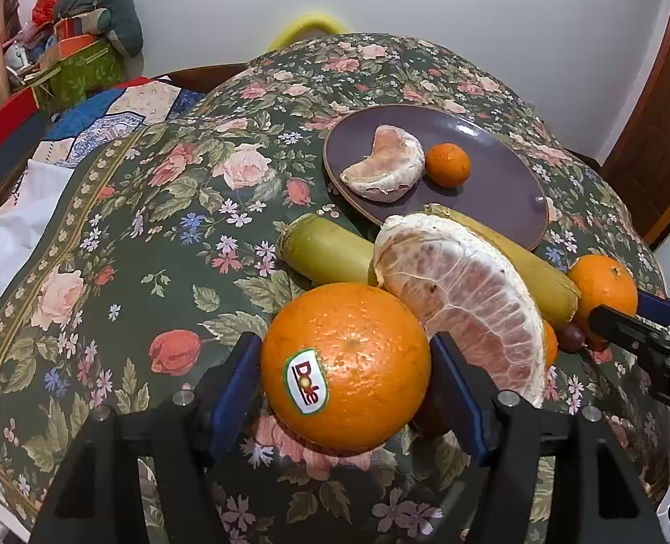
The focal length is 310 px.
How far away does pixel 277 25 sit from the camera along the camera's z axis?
3.408 ft

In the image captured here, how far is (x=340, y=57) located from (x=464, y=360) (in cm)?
56.6

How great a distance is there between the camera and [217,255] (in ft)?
0.538

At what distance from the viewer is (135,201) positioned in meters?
0.214

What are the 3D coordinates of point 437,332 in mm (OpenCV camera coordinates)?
(42, 25, 119)

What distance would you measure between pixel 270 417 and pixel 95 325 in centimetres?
11.8

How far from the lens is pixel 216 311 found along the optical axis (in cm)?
14.4

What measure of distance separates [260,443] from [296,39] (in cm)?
149.8

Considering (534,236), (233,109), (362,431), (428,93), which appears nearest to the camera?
(362,431)

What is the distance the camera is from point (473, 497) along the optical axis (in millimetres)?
98

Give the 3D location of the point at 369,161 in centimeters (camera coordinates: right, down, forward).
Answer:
(2.5, -8.0, 21.2)

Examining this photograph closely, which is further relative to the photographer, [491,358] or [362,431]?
[491,358]

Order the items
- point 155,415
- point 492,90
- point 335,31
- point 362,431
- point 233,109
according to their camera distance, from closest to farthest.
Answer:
point 155,415 < point 362,431 < point 233,109 < point 492,90 < point 335,31

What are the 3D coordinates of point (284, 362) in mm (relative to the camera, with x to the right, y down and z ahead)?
(-17, 30, 98)

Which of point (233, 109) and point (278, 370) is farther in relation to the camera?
point (233, 109)

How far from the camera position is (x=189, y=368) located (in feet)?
0.408

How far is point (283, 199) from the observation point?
0.673 feet

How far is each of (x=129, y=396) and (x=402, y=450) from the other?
0.130m

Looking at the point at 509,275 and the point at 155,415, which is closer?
the point at 155,415

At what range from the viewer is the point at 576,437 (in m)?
0.052

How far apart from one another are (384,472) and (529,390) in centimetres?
7.2

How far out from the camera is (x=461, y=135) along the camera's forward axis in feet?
0.886

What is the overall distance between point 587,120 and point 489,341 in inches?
90.79
